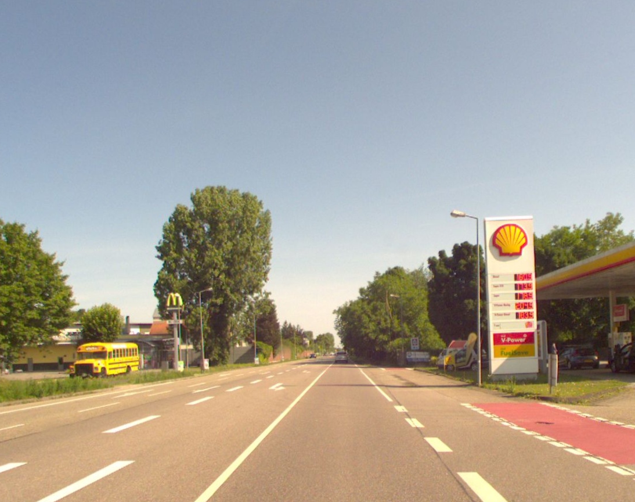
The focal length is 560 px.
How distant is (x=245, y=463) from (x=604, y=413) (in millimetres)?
9405

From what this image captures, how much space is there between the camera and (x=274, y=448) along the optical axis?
8590mm

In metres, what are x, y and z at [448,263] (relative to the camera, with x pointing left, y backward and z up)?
(-12.90, -54.91, -1.34)

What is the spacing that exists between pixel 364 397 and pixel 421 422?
6.67 m

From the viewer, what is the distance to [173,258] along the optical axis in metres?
81.3

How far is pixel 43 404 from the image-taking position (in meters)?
21.4

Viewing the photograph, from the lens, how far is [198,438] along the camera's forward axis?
9740 millimetres

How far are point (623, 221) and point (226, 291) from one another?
161ft

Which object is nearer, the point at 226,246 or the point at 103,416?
the point at 103,416

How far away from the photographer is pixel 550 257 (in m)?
51.0

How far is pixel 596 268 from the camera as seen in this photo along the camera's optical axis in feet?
83.7

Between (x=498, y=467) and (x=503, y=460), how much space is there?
43 cm

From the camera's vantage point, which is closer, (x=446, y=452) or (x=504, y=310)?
(x=446, y=452)

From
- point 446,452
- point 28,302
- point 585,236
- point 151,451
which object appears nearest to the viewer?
point 446,452

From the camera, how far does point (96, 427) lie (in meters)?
11.6

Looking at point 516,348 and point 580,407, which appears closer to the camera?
point 580,407

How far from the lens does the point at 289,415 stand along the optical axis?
13067mm

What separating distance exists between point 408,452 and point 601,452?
9.18ft

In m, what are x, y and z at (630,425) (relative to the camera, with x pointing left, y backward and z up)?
(-6.21, -10.39, -3.37)

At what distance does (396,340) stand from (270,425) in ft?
173

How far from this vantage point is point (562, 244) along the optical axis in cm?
5194

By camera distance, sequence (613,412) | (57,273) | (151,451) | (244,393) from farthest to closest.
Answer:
(57,273), (244,393), (613,412), (151,451)

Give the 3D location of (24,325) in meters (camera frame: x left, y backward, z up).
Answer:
(15.39, -30.50, -4.01)
